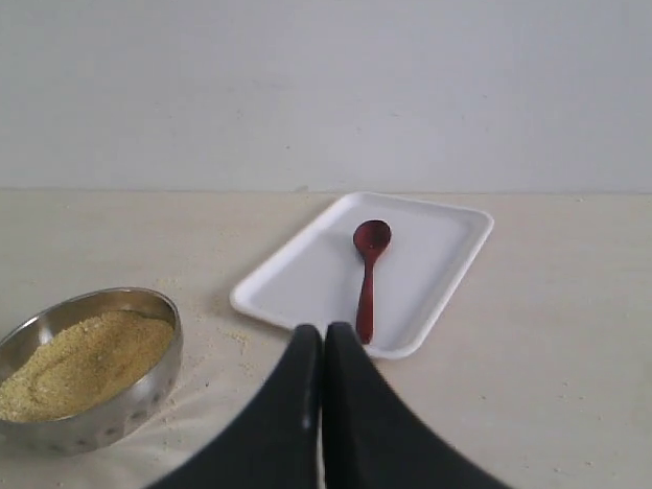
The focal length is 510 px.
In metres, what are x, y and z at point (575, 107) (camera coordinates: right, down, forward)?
(0.276, -0.152, 0.569)

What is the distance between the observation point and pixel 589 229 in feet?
1.837

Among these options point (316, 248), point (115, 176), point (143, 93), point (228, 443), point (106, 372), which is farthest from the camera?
point (115, 176)

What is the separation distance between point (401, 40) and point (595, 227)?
29.5 cm

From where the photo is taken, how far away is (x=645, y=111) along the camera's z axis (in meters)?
0.554

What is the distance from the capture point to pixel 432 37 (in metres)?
0.561

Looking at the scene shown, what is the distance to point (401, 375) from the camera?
407 mm

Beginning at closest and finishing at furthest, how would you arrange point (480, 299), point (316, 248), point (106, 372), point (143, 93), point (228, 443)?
point (228, 443)
point (106, 372)
point (480, 299)
point (316, 248)
point (143, 93)

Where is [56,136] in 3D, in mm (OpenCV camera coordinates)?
(-397, -160, 761)

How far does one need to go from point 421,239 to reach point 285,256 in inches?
5.97

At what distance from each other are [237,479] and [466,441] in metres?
0.324

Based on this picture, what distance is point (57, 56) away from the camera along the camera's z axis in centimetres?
68.5

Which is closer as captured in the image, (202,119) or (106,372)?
(106,372)

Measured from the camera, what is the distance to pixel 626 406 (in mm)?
362

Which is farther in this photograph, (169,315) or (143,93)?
(143,93)

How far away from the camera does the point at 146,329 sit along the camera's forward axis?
1.369ft

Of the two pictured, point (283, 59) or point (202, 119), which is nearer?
point (283, 59)

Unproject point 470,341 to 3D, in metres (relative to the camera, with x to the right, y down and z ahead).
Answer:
(0.120, 0.080, 0.432)

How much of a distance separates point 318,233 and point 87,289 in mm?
259

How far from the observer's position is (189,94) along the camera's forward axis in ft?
2.206

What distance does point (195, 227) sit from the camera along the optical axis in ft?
2.168

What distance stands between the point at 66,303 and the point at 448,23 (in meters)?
0.463

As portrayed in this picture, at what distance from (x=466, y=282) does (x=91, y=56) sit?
0.555 meters
